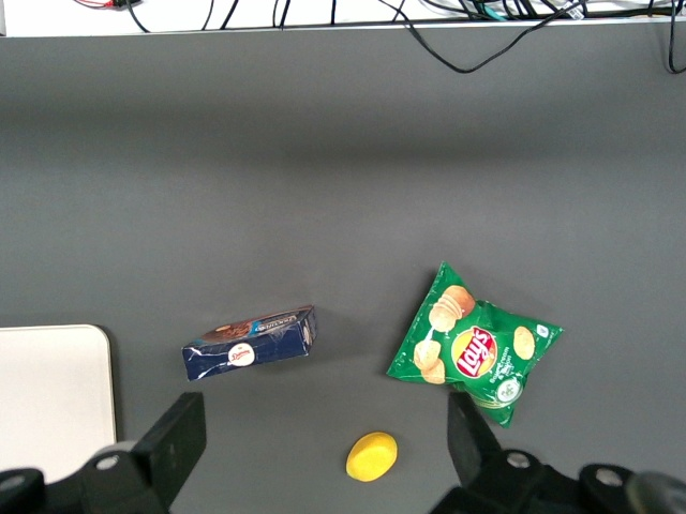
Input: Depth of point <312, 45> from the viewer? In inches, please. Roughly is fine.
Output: 24 in
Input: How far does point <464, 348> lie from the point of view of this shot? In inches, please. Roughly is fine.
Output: 23 in
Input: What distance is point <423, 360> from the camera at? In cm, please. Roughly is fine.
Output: 58 cm
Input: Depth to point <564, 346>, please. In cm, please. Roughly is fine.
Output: 64 cm
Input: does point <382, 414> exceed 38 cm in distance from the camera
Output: yep
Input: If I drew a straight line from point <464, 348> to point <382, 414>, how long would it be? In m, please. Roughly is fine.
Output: 0.17 m
